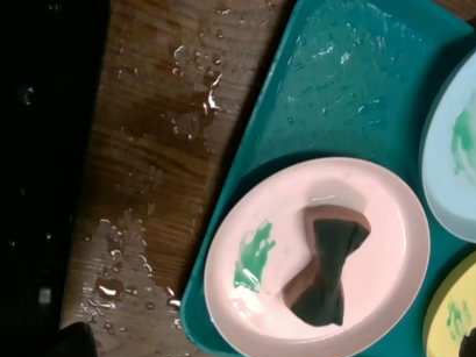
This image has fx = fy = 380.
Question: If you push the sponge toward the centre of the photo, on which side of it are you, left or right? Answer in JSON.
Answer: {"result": "right"}

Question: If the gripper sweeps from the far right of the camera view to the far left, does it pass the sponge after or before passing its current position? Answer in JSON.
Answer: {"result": "before"}

